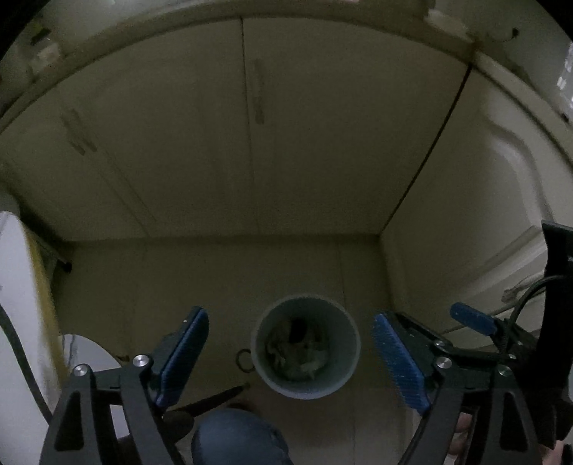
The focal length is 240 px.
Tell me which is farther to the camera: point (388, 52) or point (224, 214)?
point (224, 214)

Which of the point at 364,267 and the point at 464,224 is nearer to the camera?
the point at 464,224

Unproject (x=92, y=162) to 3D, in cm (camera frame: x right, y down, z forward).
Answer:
(-52.6, -19.9, 48.1)

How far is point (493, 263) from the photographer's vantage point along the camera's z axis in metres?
0.341

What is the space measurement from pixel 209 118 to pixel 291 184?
0.278 m

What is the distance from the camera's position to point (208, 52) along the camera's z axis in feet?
1.044

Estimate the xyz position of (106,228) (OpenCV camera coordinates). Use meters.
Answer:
(-0.697, -0.025, 0.749)

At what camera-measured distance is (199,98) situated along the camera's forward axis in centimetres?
39.9

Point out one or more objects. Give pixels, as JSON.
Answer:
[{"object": "small metal ring", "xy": [245, 360]}, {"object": "pale round trash bin", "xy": [305, 387]}]

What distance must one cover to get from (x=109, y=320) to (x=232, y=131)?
2.652 ft

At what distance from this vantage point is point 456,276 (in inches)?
18.16

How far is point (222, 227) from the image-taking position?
787mm

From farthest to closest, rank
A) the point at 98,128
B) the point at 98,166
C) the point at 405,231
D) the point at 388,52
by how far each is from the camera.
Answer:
the point at 405,231 → the point at 98,166 → the point at 98,128 → the point at 388,52

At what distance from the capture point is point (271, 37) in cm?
30.5

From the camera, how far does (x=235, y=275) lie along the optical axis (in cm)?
80.5

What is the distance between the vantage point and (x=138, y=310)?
0.725m

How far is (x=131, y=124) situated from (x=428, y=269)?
821 mm

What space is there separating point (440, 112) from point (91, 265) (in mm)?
1316
